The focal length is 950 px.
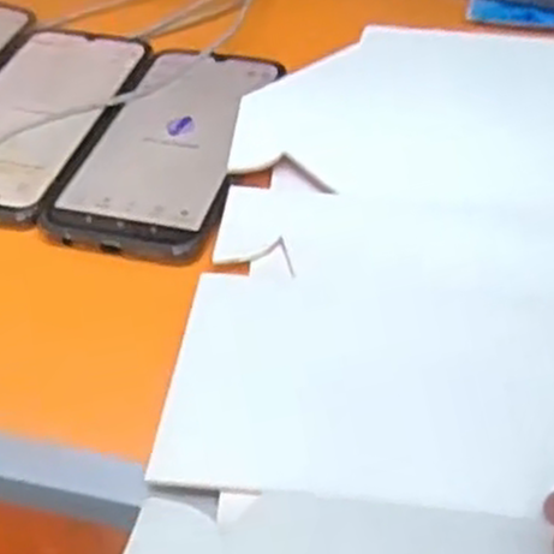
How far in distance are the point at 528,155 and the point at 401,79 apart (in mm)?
76

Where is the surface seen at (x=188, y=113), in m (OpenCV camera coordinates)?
(-0.047, -0.086, 0.498)

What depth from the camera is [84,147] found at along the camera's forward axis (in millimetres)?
478

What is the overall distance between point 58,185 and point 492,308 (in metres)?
0.212

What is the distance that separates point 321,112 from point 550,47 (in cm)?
13.9

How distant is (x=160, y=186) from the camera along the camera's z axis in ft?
1.495

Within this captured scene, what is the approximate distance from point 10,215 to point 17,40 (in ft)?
0.513

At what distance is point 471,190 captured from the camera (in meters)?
0.458

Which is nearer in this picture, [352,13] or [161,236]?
[161,236]

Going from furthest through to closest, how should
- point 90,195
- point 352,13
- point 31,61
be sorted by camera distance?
point 352,13 → point 31,61 → point 90,195

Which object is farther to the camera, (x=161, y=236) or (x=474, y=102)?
(x=474, y=102)

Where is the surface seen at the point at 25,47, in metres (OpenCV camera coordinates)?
(-0.147, -0.135, 0.550)

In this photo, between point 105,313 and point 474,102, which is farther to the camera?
point 474,102

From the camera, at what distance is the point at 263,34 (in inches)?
23.23

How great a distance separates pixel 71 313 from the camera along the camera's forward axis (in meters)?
0.406

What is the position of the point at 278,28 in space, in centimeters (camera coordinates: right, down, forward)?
(0.1, -15.8, 59.7)

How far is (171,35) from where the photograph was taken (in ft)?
1.858

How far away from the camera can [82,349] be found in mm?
391

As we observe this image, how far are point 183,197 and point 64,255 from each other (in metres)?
0.062

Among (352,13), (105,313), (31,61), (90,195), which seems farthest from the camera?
(352,13)

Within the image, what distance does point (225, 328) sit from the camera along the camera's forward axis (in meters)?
0.394

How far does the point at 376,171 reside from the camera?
1.514ft

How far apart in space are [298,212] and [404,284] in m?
0.062
